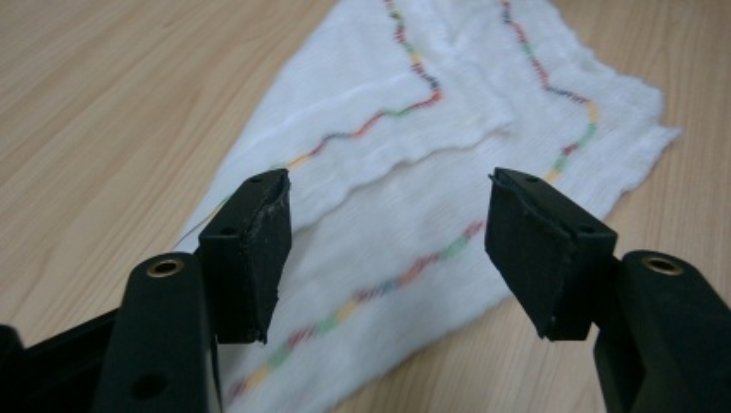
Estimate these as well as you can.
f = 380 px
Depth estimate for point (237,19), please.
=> 25.1 centimeters
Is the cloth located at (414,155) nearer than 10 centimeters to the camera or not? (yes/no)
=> no
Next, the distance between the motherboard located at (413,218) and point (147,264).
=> The camera can't see the motherboard from here.
